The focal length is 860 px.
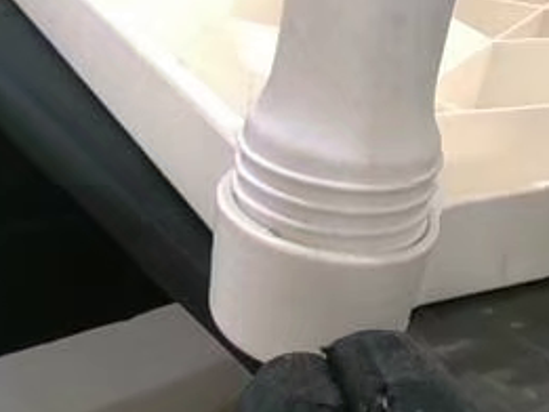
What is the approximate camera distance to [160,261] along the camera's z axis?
265mm

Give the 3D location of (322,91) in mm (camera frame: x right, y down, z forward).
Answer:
(10, -24, 184)

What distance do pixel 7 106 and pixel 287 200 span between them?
193 millimetres

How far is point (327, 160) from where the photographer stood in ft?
0.61

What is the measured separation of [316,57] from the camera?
0.18 meters

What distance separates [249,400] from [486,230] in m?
0.17

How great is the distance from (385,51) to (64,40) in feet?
0.72

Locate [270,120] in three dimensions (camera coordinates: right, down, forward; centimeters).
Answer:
(-0.1, -1.8, 19.2)

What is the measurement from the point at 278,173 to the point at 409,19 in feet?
0.14

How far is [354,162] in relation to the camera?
0.19m

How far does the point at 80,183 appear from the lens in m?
0.30

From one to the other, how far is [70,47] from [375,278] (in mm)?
214

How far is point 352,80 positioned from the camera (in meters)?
0.18

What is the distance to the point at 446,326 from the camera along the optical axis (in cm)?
25.0

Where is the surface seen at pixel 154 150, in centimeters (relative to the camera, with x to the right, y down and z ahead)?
(-4.0, -1.8, 29.2)

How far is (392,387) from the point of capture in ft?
0.25

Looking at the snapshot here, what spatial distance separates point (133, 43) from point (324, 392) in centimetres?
23.7

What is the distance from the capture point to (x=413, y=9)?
176mm
